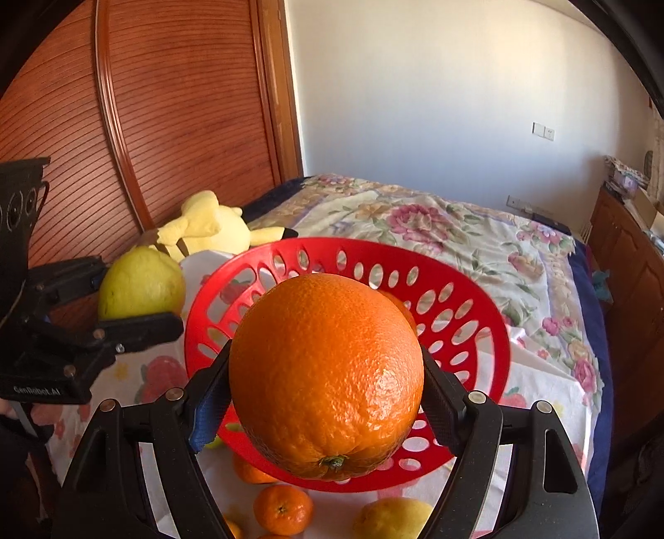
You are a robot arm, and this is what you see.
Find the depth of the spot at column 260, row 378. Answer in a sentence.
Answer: From where the picture was taken, the spot at column 260, row 378 is about 67 mm away.
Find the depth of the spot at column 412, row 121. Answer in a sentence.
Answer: From where the picture was taken, the spot at column 412, row 121 is about 1525 mm away.
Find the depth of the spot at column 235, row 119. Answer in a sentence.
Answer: From where the picture was taken, the spot at column 235, row 119 is about 864 mm away.
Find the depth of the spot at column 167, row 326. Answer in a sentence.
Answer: From where the picture was taken, the spot at column 167, row 326 is about 117 mm away.
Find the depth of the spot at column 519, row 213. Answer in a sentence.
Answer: From where the picture was taken, the spot at column 519, row 213 is about 1489 mm away.
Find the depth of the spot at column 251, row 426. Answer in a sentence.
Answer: From where the picture was taken, the spot at column 251, row 426 is about 66 mm away.
